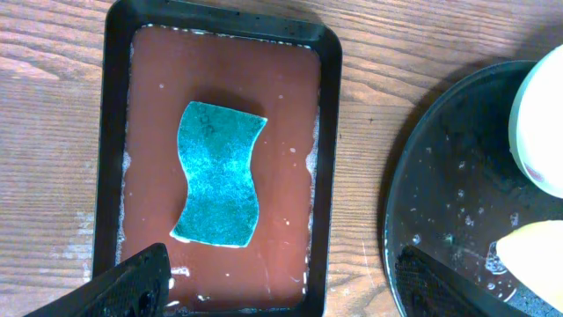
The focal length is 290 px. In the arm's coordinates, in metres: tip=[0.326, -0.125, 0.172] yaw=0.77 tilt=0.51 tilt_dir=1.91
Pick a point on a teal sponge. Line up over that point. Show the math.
Teal sponge: pixel (218, 173)
Spot straight below the gripper: (240, 198)
Gap right in the picture ≈ -0.019 m
Gap up in the picture ≈ 0.021 m
Picture right, in the arm's axes = (cos(yaw), sin(yaw)) = (cos(0.77), sin(0.77)) = (0.718, 0.696)
Picture up, in the arm's axes = (-sin(yaw), cos(yaw)) = (-0.696, 0.718)
Move = gap right × picture right + gap up × picture up = -0.019 × (0.718, 0.696) + 0.021 × (-0.696, 0.718) = (-0.028, 0.002) m
New position = tip + move = (0.326, -0.125) + (-0.028, 0.002) = (0.298, -0.123) m
Length of the move = √((-0.028)² + 0.002²) = 0.028 m
Already lined up (within 0.02 m)? 0.028 ≥ 0.02, so no
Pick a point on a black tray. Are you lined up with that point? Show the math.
Black tray: pixel (440, 176)
Spot straight below the gripper: (240, 198)
Gap right in the picture ≈ 0.216 m
Gap up in the picture ≈ 0.016 m
Picture right, in the arm's axes = (cos(yaw), sin(yaw)) = (cos(0.77), sin(0.77)) = (0.718, 0.696)
Picture up, in the arm's axes = (-sin(yaw), cos(yaw)) = (-0.696, 0.718)
Move = gap right × picture right + gap up × picture up = 0.216 × (0.718, 0.696) + 0.016 × (-0.696, 0.718) = (0.144, 0.162) m
New position = tip + move = (0.326, -0.125) + (0.144, 0.162) = (0.470, 0.037) m
Length of the move = √(0.144² + 0.162²) = 0.217 m
Lined up (within 0.02 m)? 0.217 ≥ 0.02, so no
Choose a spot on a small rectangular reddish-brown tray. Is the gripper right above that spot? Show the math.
Small rectangular reddish-brown tray: pixel (149, 79)
Spot straight below the gripper: (240, 198)
Gap right in the picture ≈ -0.078 m
Gap up in the picture ≈ 0.102 m
Picture right, in the arm's axes = (cos(yaw), sin(yaw)) = (cos(0.77), sin(0.77)) = (0.718, 0.696)
Picture up, in the arm's axes = (-sin(yaw), cos(yaw)) = (-0.696, 0.718)
Move = gap right × picture right + gap up × picture up = -0.078 × (0.718, 0.696) + 0.102 × (-0.696, 0.718) = (-0.127, 0.019) m
New position = tip + move = (0.326, -0.125) + (-0.127, 0.019) = (0.199, -0.106) m
Length of the move = √((-0.127)² + 0.019²) = 0.128 m
Lined up (within 0.02 m)? 0.128 ≥ 0.02, so no
